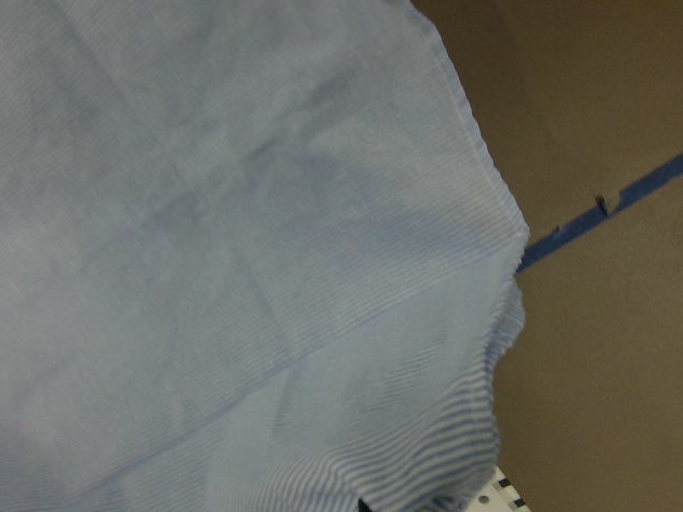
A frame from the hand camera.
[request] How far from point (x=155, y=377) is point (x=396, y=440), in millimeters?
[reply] Approximately 200 mm
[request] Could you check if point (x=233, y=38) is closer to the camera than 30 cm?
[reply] Yes
